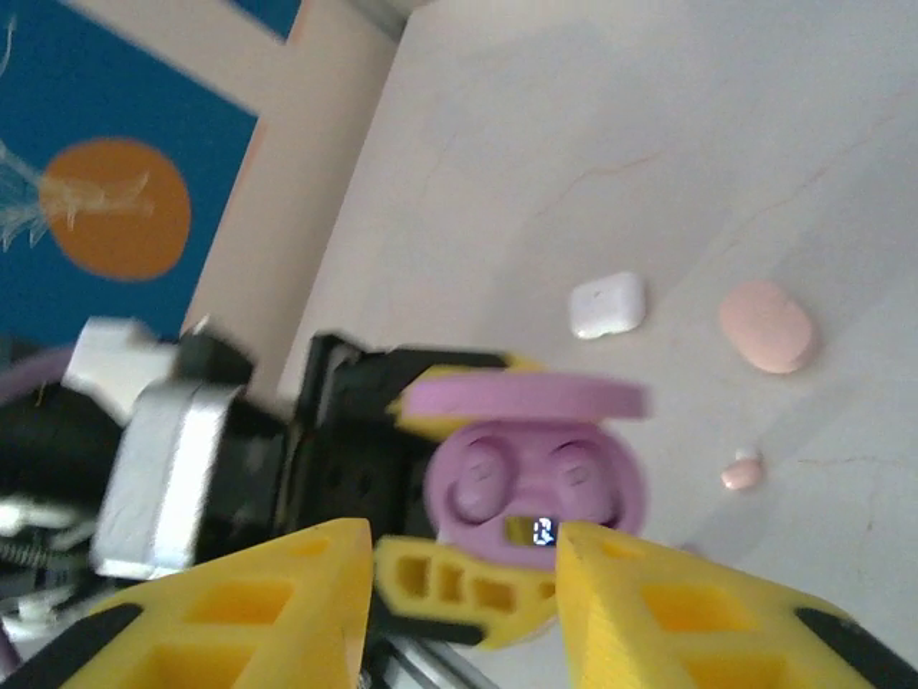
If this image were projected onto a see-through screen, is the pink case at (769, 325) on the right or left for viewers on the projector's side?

right

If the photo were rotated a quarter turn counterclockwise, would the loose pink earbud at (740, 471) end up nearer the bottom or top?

top

